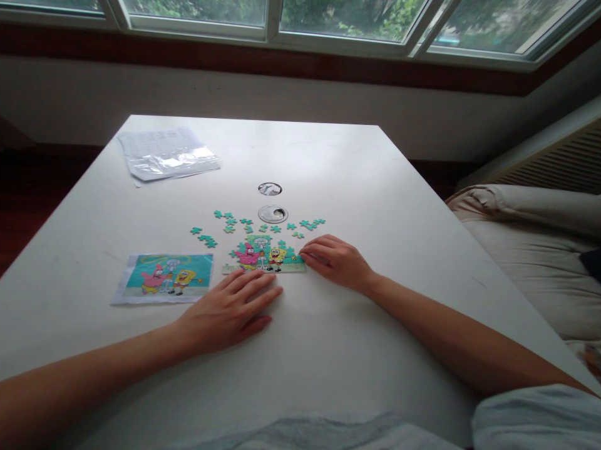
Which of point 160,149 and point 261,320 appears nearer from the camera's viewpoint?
point 261,320

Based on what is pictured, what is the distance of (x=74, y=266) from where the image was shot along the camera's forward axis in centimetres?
28.9

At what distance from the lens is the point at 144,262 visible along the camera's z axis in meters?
0.312

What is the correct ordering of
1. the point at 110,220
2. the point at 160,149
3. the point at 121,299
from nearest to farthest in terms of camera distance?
1. the point at 121,299
2. the point at 110,220
3. the point at 160,149

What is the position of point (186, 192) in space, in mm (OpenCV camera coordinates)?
(-272, -105, 427)

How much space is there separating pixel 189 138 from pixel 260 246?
0.521 metres

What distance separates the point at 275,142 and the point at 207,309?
63.7 cm

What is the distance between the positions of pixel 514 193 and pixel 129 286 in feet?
5.362

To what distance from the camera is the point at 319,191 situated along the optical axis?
51.1 cm

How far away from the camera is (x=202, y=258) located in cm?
33.9

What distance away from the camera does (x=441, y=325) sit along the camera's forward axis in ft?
0.994

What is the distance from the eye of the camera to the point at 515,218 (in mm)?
1175

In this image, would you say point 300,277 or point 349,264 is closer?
point 349,264

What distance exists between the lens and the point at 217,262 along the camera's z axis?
341 millimetres

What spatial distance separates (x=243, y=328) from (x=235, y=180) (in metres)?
0.419

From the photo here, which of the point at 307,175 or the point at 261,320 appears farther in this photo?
the point at 307,175

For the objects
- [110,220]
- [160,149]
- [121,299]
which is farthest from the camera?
[160,149]

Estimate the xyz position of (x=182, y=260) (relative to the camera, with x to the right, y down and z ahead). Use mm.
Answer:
(-218, 87, 331)

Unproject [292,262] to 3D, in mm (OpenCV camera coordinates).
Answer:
(-17, 94, 372)

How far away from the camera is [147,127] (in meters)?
0.550

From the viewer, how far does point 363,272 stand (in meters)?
0.328

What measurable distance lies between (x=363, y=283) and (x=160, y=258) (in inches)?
14.00

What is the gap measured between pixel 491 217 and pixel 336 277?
1291 millimetres
